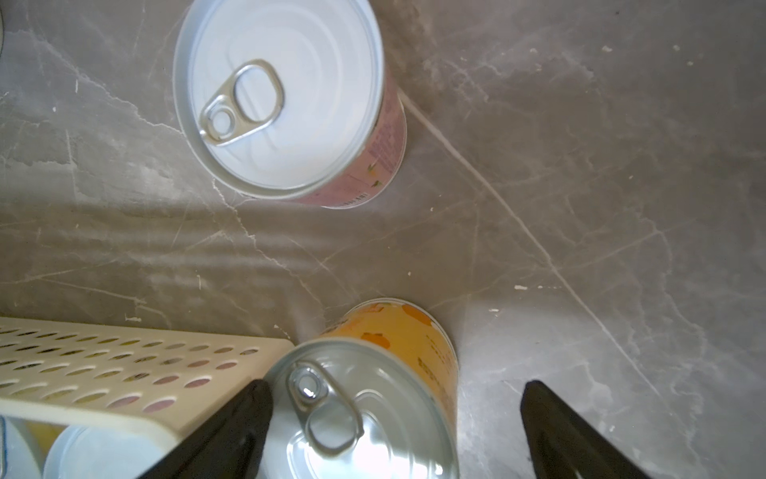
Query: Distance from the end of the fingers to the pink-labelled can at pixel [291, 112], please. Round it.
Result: The straight-line distance between the gripper tips and the pink-labelled can at pixel [291, 112] is 0.10 m.
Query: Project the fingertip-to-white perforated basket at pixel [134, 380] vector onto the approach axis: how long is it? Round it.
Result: Along where the gripper points, the separation between its tips and the white perforated basket is 0.02 m.
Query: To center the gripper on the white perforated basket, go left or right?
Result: The side of the gripper that the white perforated basket is on is the left.
